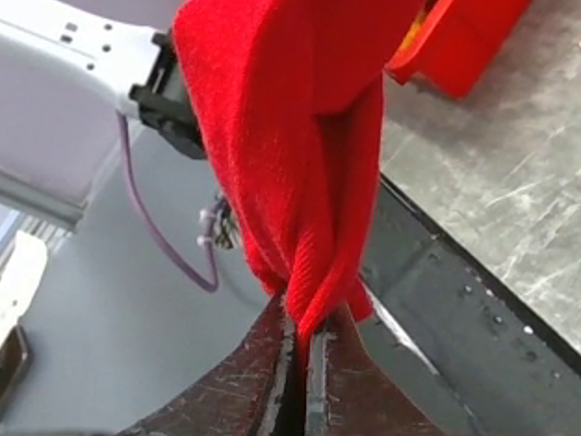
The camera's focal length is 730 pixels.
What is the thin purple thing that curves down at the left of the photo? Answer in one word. cable
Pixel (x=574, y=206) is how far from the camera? Approximately 43.8 cm.
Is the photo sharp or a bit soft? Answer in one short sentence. The photo is a bit soft and lacks fine detail.
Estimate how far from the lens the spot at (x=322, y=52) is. Approximately 12.8 cm.
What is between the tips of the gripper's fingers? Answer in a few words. a piece of red fabric
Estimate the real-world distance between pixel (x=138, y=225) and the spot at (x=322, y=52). Approximately 70.3 cm.
